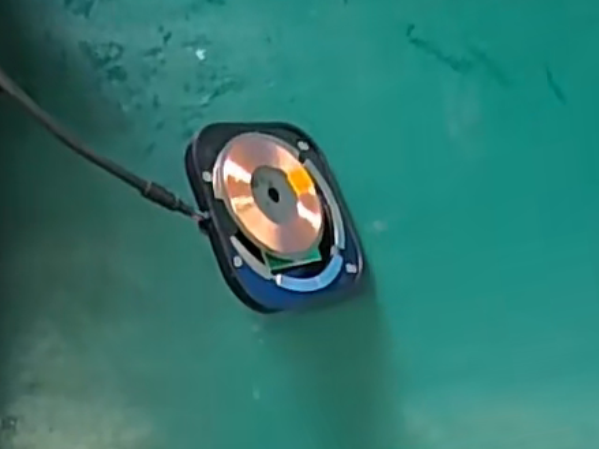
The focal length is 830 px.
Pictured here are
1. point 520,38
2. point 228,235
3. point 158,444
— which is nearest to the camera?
point 228,235

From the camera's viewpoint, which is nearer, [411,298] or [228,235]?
[228,235]

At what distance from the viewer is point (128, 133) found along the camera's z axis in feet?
0.94

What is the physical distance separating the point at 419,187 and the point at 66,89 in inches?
5.02

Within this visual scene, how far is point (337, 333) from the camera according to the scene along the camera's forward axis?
28.0 cm

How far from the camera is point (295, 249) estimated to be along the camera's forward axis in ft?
0.84

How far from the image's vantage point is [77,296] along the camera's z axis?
0.27m

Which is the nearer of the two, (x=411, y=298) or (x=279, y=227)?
(x=279, y=227)

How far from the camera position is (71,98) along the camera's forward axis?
0.29 metres

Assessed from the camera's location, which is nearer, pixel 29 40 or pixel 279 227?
pixel 279 227

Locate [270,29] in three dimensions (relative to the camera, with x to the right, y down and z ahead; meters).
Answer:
(-0.010, -0.070, 0.298)

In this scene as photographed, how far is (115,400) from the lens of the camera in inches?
10.69

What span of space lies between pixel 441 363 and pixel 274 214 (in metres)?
0.08

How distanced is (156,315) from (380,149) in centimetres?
9.4

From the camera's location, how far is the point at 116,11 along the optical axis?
296 mm

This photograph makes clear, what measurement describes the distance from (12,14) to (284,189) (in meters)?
0.12

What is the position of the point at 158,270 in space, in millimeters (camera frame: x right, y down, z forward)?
(-47, 15, 276)

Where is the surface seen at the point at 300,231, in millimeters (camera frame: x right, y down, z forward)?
(0, 2, 260)

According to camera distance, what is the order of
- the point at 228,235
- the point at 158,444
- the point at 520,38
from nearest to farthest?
the point at 228,235 → the point at 158,444 → the point at 520,38

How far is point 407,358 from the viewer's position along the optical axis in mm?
282

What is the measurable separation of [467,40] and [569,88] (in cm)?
3.9

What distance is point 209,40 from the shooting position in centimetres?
29.6

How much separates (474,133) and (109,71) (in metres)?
0.13
